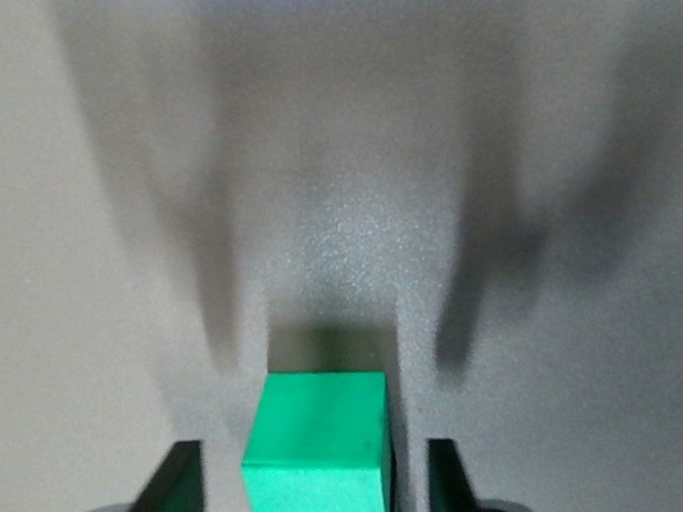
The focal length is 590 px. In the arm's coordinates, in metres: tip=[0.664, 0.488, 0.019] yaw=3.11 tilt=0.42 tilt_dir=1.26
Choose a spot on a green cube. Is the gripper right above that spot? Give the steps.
Green cube: at (317, 456)
Spot straight below the gripper: (314, 463)
Gap right in the picture ≈ 0.002 m
Gap up in the picture ≈ 0.016 m
Picture right, in the arm's axes = (cos(yaw), sin(yaw)) = (cos(3.11), sin(3.11)) = (-1.000, 0.032)
Picture up, in the arm's axes = (-sin(yaw), cos(yaw)) = (-0.032, -1.000)
Move = gap right × picture right + gap up × picture up = 0.002 × (-1.000, 0.032) + 0.016 × (-0.032, -1.000) = (-0.003, -0.016) m
Target = tip + move = (0.664, 0.488) + (-0.003, -0.016) = (0.661, 0.472) m
Distance to move = √((-0.003)² + (-0.016)²) = 0.016 m
Lined up (within 0.02 m)? 0.016 < 0.02, so yes
